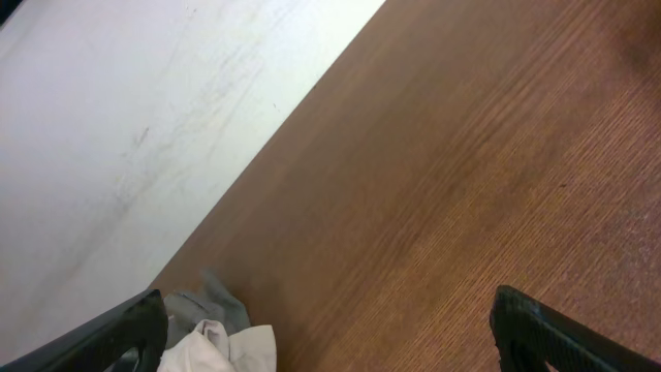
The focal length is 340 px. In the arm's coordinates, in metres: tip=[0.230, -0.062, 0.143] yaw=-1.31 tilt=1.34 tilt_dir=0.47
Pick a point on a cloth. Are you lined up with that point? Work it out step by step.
Cloth: pixel (210, 351)
Going straight down, the gripper lands: below the image
Gap right in the image ≈ -0.201 m
Gap up in the image ≈ 0.057 m
Image right, in the arm's axes = (cos(yaw), sin(yaw)) = (cos(-1.31), sin(-1.31)) = (0.258, -0.966)
Image up, in the arm's axes = (-sin(yaw), cos(yaw)) = (0.966, 0.258)
Move = gap right · image right + gap up · image up = -0.201 · (0.258, -0.966) + 0.057 · (0.966, 0.258) = (0.003, 0.209) m
New position = tip + move = (0.230, -0.062) + (0.003, 0.209) = (0.233, 0.147) m
Distance to move = √(0.003² + 0.209²) = 0.209 m
Lined up (within 0.02 m)? 0.209 ≥ 0.02, so no
